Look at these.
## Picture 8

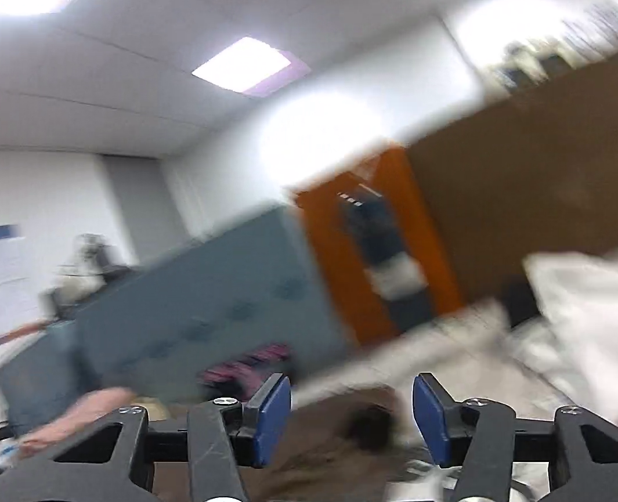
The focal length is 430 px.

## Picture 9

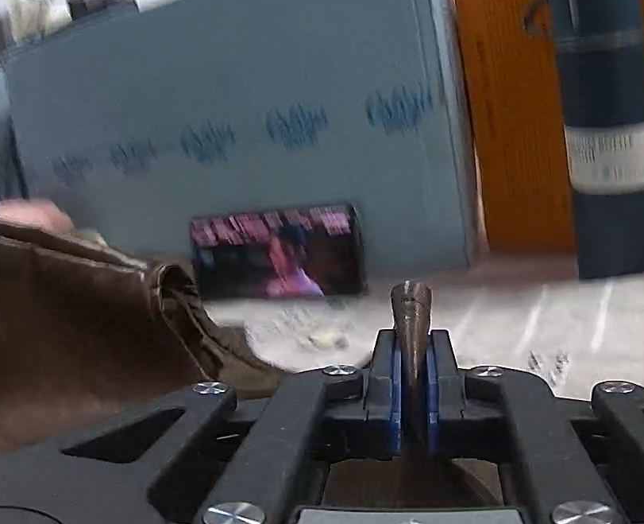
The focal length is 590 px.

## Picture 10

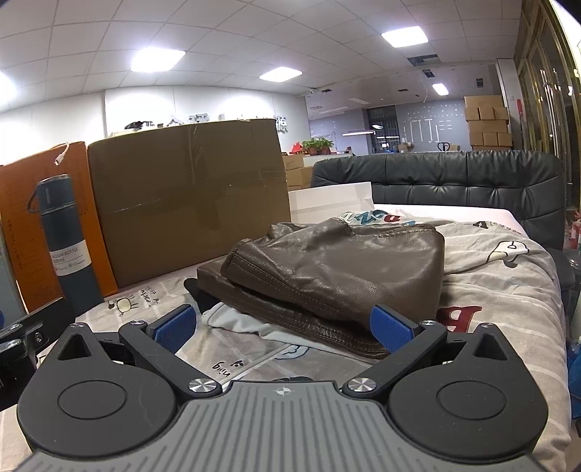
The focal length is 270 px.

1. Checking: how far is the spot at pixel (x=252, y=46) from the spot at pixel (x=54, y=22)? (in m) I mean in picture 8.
Around 1.65 meters.
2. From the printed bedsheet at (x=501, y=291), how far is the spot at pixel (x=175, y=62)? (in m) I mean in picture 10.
It comes to 4.01 meters.
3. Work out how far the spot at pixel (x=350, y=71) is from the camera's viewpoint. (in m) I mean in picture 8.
About 3.86 meters.
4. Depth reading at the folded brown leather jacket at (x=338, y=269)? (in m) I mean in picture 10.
The folded brown leather jacket at (x=338, y=269) sits about 0.21 meters away.
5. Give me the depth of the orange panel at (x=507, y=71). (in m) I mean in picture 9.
About 0.44 meters.
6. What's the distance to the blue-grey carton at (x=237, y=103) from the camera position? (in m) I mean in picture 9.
Approximately 0.48 meters.
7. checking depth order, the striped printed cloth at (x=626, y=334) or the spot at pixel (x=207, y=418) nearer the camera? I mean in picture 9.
That's the spot at pixel (x=207, y=418).
